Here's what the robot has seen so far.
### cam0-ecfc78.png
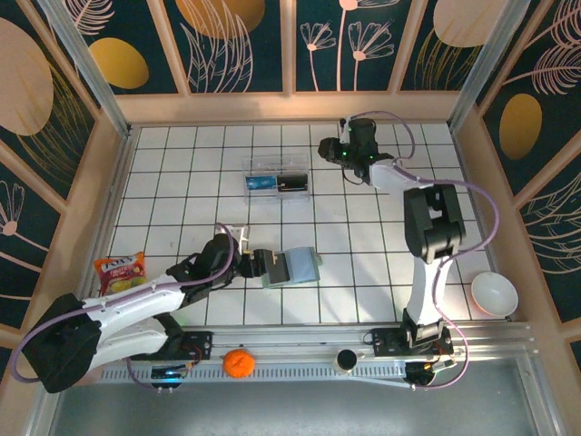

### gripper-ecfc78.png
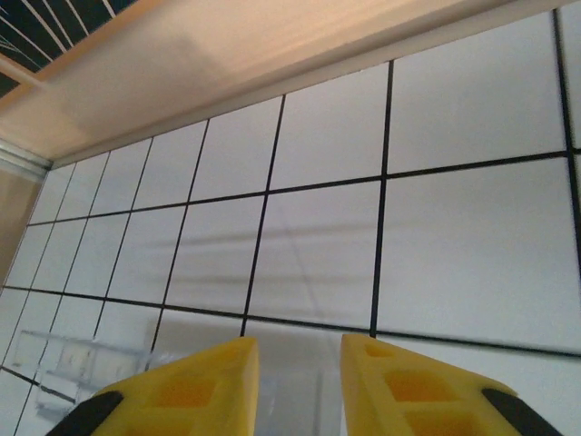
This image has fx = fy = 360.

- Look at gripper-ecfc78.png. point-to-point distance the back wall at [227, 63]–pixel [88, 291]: 29 cm
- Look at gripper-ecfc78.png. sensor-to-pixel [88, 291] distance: 40 cm
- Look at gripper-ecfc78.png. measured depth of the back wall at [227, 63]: 34 cm
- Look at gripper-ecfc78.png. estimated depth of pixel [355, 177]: 25 cm
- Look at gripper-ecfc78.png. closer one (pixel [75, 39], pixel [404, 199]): pixel [404, 199]
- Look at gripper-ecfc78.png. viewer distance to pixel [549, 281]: 17 cm
